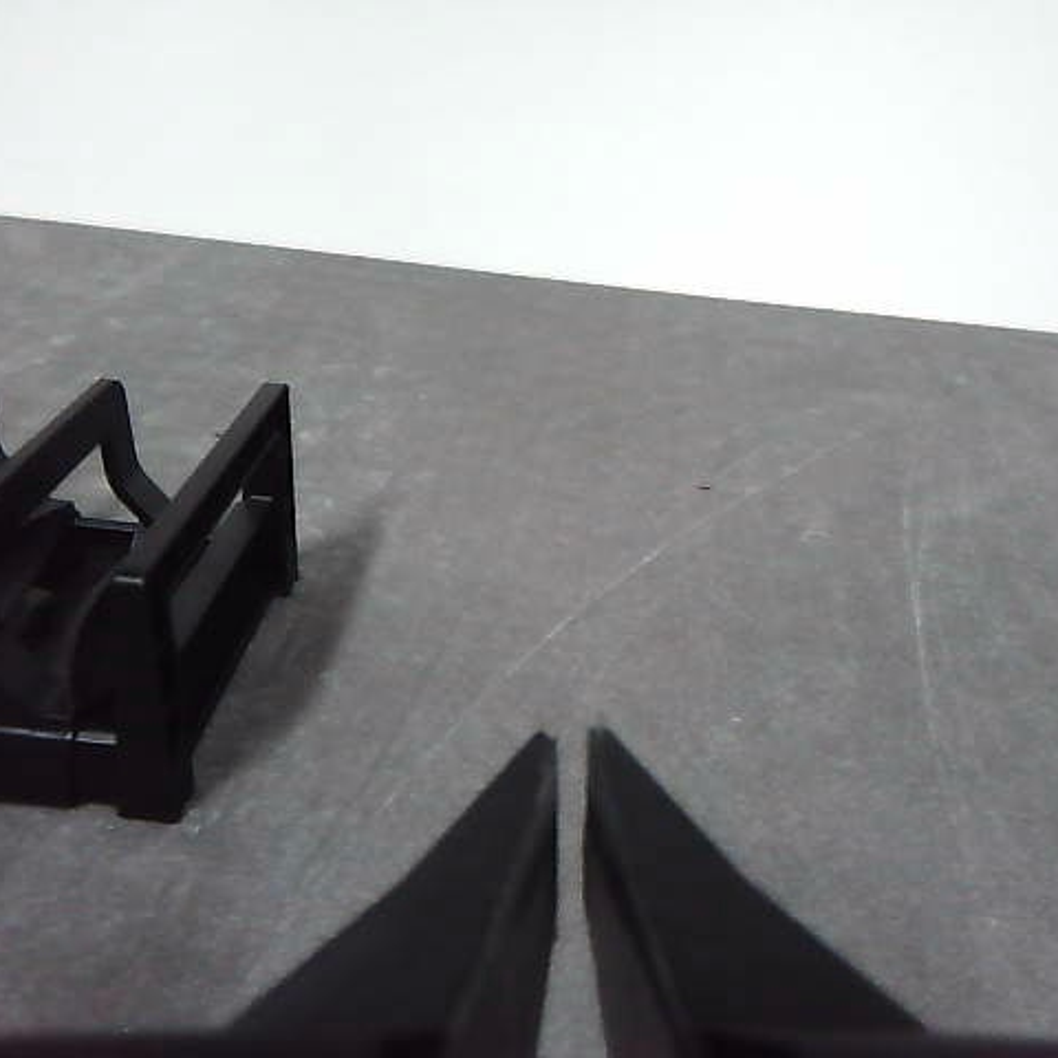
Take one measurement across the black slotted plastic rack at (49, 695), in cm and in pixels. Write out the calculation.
Physical span ≈ 12.0 cm
Opposite edges: (54, 804), (77, 397)
Span in the image = sqrt((77 - 54)^2 + (804 - 397)^2) = 408 px
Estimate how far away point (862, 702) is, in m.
0.342
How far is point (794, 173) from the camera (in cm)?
67.6
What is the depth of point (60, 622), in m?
0.319
